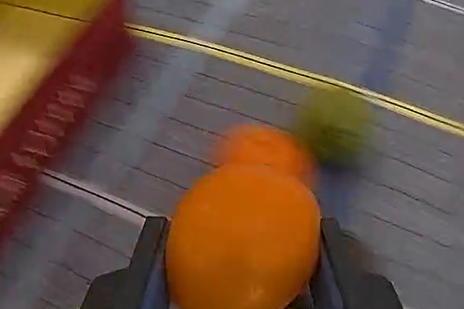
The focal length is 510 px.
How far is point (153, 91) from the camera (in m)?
0.266
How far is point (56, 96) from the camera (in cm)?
22.8
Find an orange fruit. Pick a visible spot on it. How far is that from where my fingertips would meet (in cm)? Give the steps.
Where the fingertips would meet: pixel (243, 243), depth ~ 12.9 cm
Orange fruit: pixel (245, 229), depth ~ 10.2 cm
Ahead = object depth - fingertip depth = 10.2 - 12.9 = -2.7 cm
Right of the fingertips ~ 0.0 cm
Down from the fingertips ~ -1.1 cm
Distance = sqrt(ahead**2 + right**2 + down**2) = sqrt((-2.7)**2 + 0.0**2 + (-1.1)**2) = 2.9 cm
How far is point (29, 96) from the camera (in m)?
0.207
